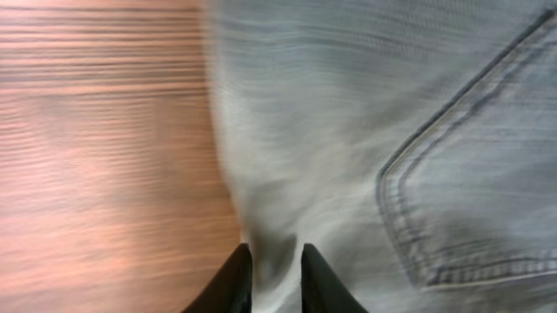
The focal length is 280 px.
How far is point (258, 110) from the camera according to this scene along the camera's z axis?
11.0cm

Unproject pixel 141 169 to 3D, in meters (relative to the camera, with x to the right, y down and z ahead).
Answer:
(-0.055, 0.005, 0.113)

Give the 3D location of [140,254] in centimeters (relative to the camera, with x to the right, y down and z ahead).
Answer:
(-6.8, 4.8, 13.8)

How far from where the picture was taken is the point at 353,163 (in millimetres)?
134

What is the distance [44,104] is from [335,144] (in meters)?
0.108

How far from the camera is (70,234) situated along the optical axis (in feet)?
0.400

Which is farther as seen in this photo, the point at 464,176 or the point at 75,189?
the point at 464,176

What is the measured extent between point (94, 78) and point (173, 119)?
0.027 meters

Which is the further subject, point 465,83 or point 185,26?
point 465,83

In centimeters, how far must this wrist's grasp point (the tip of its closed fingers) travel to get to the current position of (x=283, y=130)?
5.0

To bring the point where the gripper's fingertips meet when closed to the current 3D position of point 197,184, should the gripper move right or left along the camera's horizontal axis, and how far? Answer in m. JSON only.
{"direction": "left", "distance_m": 0.034}

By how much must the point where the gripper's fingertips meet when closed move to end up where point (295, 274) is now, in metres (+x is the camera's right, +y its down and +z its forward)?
(0.010, 0.034, 0.068)

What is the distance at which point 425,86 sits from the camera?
120mm

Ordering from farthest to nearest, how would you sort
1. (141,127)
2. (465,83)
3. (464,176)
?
(464,176)
(465,83)
(141,127)

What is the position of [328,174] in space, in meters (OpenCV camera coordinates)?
(0.023, 0.008, 0.135)

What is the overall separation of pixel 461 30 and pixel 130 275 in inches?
7.45

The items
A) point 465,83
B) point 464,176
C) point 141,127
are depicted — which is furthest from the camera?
point 464,176

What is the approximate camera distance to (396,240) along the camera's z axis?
167 millimetres

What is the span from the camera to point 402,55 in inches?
4.37

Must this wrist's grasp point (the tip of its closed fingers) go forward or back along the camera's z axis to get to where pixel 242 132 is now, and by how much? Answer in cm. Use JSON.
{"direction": "forward", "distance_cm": 1.9}

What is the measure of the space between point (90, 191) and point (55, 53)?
0.054m

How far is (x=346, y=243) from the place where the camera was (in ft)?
0.528

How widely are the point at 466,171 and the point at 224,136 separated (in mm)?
130

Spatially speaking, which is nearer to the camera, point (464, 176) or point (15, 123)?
point (15, 123)

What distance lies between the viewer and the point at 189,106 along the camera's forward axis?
4.05 inches

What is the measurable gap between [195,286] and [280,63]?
0.133 metres

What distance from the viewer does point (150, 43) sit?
0.291 feet
